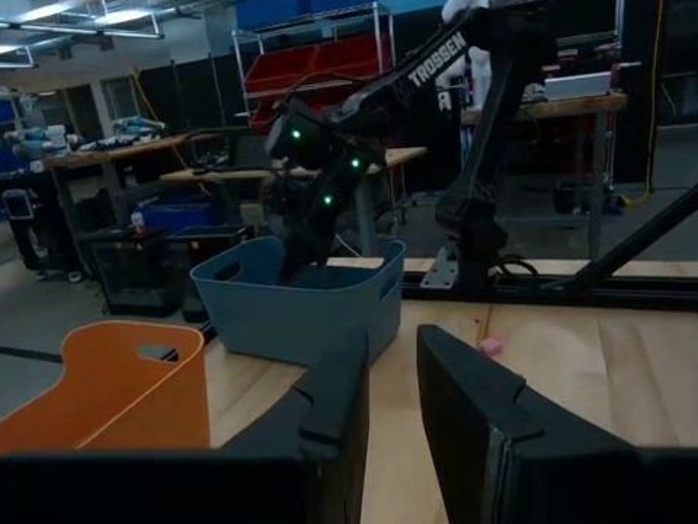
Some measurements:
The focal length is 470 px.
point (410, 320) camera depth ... 0.68m
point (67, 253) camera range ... 3.60m
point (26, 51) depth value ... 5.09m
